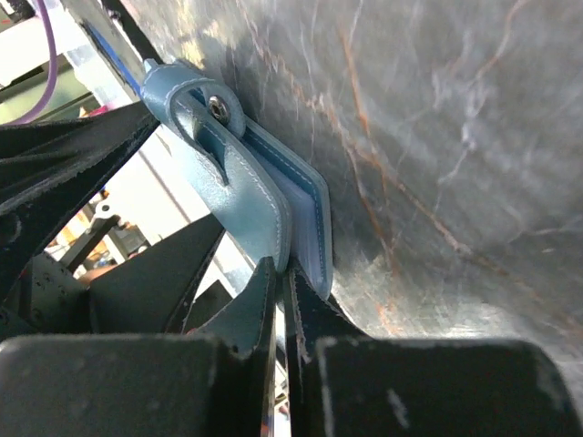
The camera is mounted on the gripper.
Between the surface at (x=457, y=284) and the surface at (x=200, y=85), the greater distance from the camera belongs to the surface at (x=200, y=85).
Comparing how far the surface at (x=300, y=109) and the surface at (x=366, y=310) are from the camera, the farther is the surface at (x=366, y=310).
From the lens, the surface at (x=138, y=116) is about 0.150m away.
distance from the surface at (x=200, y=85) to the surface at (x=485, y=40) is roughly 0.088m
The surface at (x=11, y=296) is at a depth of 0.139m.
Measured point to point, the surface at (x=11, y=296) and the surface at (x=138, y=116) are 0.080m apart.
